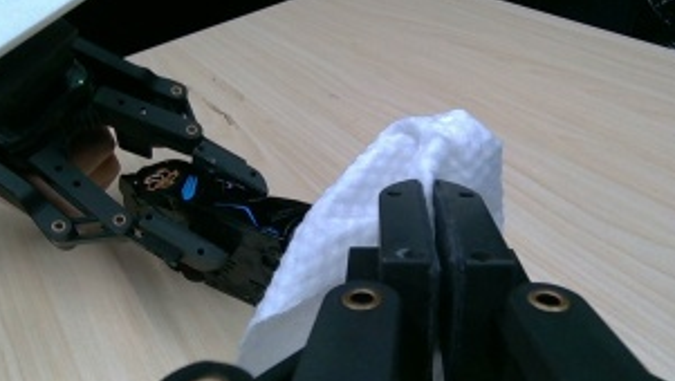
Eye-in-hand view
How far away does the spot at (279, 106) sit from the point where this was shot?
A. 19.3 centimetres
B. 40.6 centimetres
B
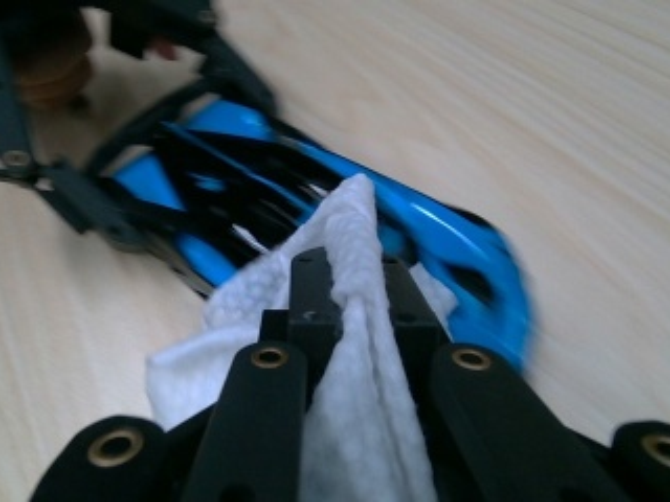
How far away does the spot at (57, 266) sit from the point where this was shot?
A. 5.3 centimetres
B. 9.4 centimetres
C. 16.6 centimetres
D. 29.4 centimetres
C
